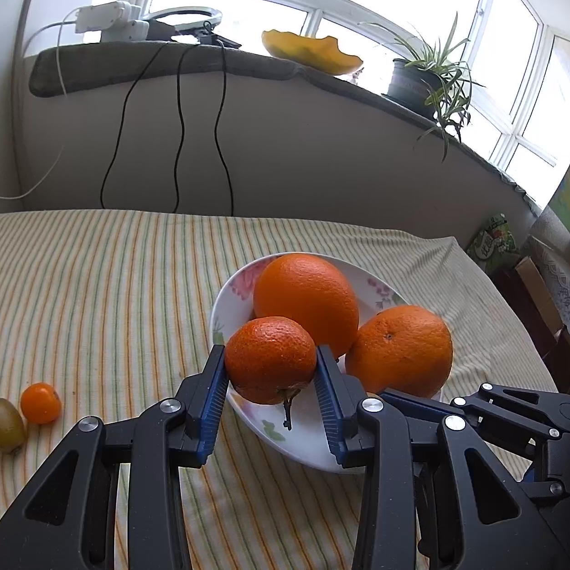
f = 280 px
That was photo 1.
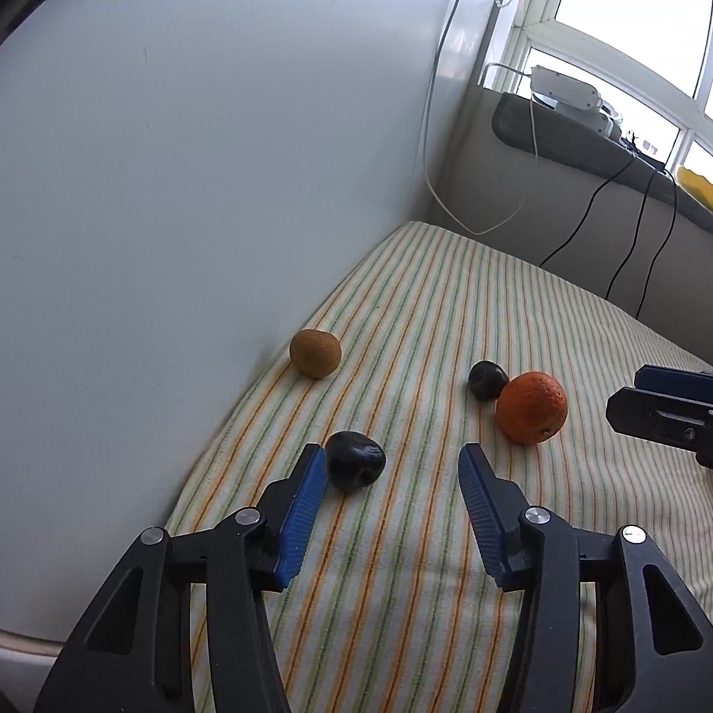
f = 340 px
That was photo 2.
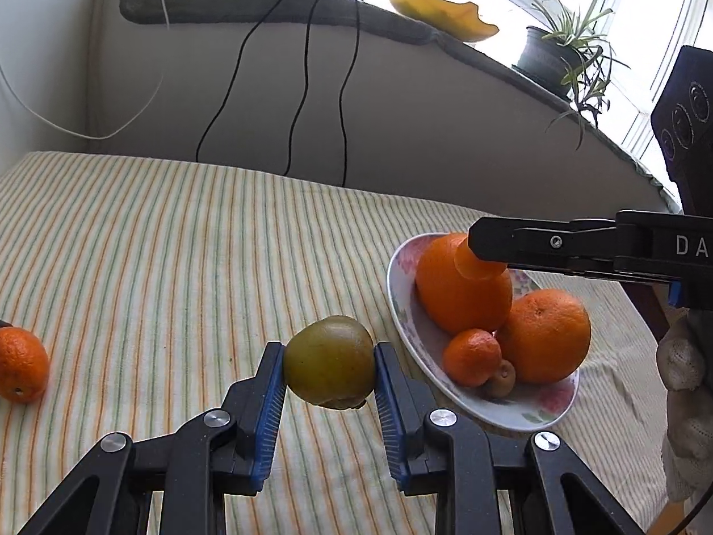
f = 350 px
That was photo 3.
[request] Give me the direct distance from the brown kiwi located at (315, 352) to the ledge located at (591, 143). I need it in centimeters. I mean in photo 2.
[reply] Approximately 49.1 cm.
